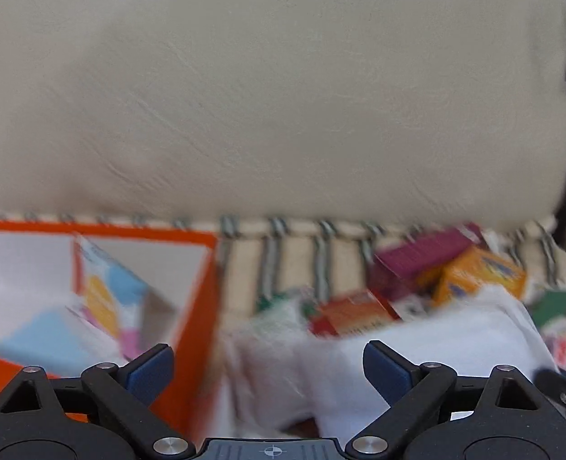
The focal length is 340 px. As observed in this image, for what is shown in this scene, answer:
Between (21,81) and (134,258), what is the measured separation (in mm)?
317

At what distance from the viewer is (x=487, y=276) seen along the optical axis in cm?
28.4

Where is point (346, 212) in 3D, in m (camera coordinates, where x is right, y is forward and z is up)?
(0.079, 0.416, 0.022)

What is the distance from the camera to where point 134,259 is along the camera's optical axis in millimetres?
292

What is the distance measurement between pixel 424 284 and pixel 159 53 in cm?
39.3

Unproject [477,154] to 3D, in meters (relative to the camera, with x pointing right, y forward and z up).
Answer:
(0.252, 0.382, 0.103)

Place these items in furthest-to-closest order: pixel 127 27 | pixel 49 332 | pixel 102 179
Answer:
pixel 102 179
pixel 127 27
pixel 49 332

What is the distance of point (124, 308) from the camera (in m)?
0.232

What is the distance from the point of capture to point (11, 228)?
0.926ft

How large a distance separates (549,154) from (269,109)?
413 millimetres

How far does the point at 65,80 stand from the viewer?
335 mm

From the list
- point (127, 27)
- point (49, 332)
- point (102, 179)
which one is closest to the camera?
point (49, 332)

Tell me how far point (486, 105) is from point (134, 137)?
44.2cm

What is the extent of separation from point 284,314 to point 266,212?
15.6 cm

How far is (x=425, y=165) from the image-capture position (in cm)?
38.9

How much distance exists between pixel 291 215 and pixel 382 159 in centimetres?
13.0

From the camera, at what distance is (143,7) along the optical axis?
320 mm

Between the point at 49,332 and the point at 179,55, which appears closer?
the point at 49,332

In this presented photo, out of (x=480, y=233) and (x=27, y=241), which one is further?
(x=480, y=233)

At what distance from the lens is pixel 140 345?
23.5 centimetres

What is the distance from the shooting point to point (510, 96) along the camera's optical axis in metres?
0.356

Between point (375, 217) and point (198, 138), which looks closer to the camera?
point (198, 138)

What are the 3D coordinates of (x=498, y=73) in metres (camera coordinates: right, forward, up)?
(0.284, 0.347, 0.214)
